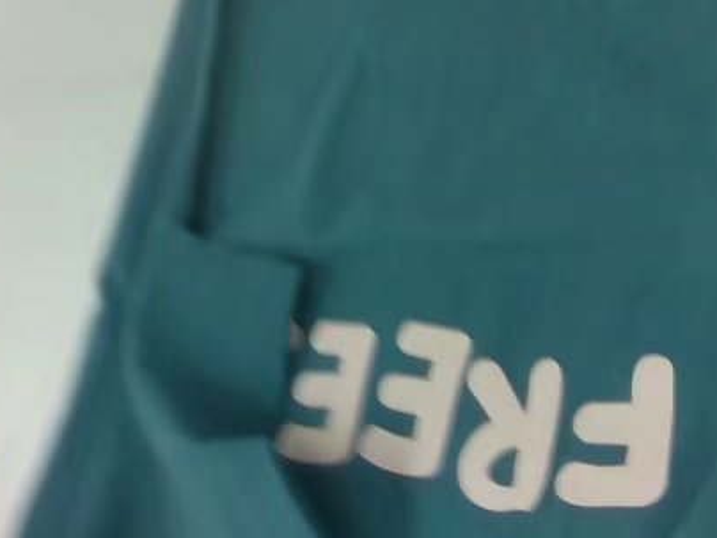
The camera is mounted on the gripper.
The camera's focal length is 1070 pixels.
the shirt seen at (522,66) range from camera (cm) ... 41.9
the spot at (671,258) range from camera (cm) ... 34.6
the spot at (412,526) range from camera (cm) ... 36.2
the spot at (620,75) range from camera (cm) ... 39.0
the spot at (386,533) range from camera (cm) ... 36.6
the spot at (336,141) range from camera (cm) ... 46.2
